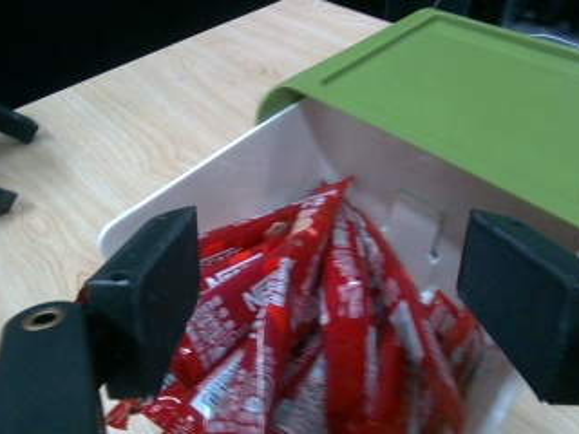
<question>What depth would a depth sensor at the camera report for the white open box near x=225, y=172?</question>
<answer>Approximately 17.7 centimetres.</answer>
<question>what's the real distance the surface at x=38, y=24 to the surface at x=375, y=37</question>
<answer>Roughly 63.5 centimetres in a straight line.</answer>
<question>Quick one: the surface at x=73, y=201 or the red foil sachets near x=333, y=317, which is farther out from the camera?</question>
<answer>The surface at x=73, y=201, I'd say.</answer>
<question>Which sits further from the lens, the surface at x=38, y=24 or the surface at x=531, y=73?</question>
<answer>The surface at x=38, y=24 is further.</answer>
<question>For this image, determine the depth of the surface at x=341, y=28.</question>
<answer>Roughly 52.5 centimetres.</answer>
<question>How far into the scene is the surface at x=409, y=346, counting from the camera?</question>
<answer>The depth is 13.2 centimetres.</answer>
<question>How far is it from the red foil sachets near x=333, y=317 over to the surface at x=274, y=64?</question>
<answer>Roughly 38.1 centimetres in a straight line.</answer>
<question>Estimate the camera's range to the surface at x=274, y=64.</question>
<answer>I'd say 46.2 centimetres.</answer>
